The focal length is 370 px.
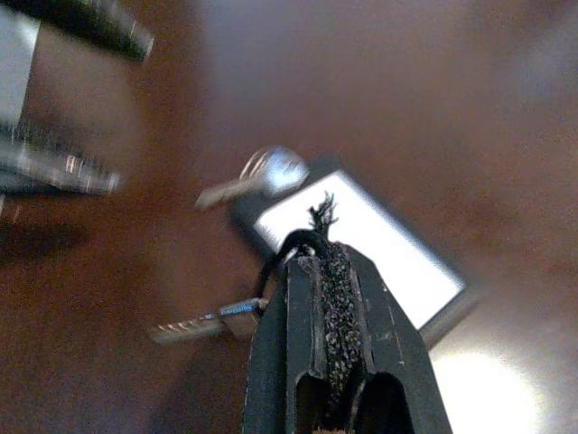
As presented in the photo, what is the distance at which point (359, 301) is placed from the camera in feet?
0.256

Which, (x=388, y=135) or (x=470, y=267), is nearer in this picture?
(x=470, y=267)

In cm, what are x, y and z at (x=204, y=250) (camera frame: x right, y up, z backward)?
(-3.6, -1.5, -15.6)

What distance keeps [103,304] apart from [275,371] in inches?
3.93

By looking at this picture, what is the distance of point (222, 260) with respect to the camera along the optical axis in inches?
6.00

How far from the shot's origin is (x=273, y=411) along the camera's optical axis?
2.41 inches

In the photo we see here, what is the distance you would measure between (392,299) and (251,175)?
11.7 centimetres

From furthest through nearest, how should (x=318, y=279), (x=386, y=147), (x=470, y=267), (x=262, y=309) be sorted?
1. (x=386, y=147)
2. (x=470, y=267)
3. (x=262, y=309)
4. (x=318, y=279)

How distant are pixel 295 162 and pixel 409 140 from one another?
0.222 ft

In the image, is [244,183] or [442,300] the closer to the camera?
[442,300]

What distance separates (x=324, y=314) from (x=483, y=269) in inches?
4.35

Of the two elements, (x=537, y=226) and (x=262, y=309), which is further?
(x=537, y=226)

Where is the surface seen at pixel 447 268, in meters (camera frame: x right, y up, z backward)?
(0.067, -0.023, -0.154)

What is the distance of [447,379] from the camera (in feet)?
0.421

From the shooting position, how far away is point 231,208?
171 mm

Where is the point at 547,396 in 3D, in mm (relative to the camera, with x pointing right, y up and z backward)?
(89, -63, -127)

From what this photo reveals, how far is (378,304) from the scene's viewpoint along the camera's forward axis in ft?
0.257

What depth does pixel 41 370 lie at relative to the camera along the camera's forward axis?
0.410 ft

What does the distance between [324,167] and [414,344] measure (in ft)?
0.423

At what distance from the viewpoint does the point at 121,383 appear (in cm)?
12.3

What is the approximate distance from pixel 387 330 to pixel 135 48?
0.505 ft

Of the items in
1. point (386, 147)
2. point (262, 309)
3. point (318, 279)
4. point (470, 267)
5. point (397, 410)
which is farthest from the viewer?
point (386, 147)

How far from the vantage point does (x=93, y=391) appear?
0.399 ft
